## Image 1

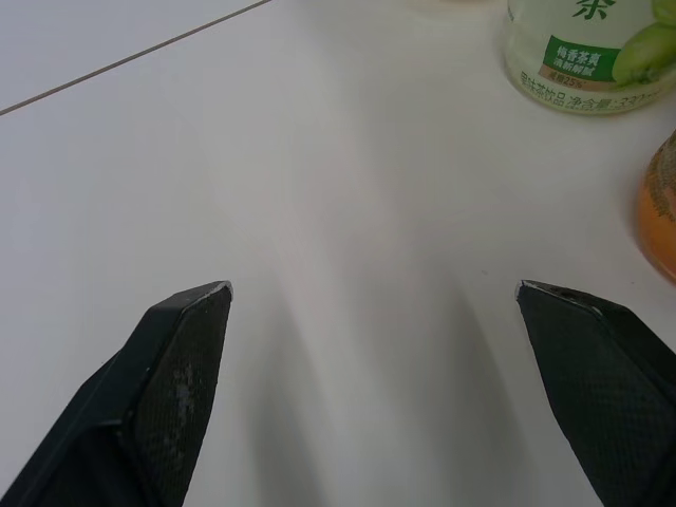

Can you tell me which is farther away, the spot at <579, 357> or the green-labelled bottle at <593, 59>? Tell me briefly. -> The green-labelled bottle at <593, 59>, I'd say.
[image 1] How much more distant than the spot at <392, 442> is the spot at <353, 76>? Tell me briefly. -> 2.1 inches behind.
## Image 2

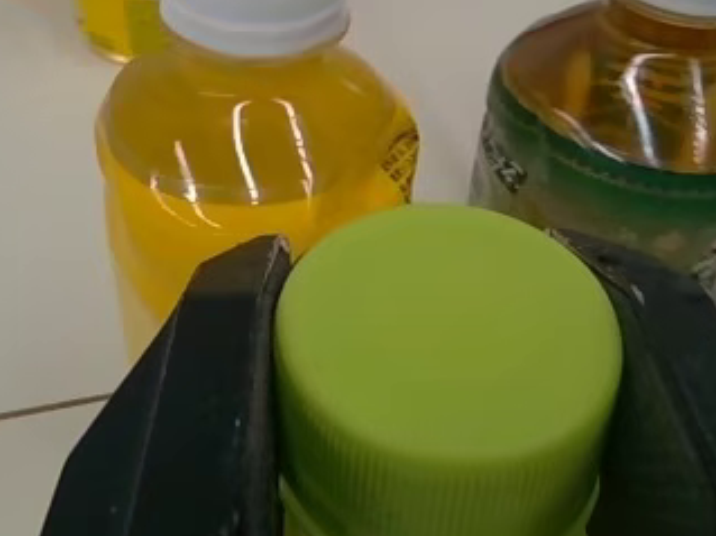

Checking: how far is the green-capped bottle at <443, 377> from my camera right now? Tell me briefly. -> Maybe 2.9 inches.
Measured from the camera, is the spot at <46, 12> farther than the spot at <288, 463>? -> Yes.
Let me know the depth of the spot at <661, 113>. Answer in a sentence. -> I'd estimate 6.5 inches.
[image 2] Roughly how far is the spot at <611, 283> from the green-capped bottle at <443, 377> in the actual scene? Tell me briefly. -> Estimated: 0.8 inches.
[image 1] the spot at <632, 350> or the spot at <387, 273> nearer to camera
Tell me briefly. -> The spot at <632, 350>, by the look of it.
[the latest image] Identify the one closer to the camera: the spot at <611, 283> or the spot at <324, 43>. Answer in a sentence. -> The spot at <611, 283> is in front.
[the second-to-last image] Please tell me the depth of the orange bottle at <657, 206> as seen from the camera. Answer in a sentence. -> It's about 4.6 inches away.
